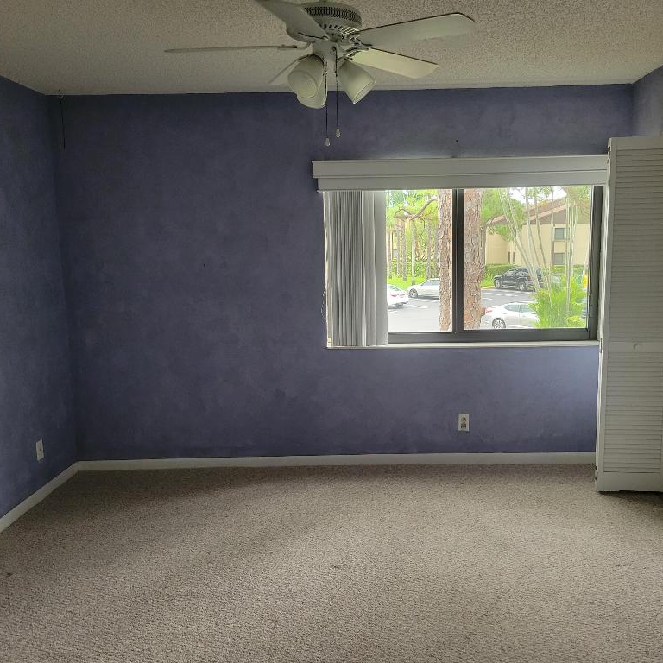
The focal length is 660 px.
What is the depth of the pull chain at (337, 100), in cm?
225.9
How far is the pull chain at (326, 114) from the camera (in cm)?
226.5
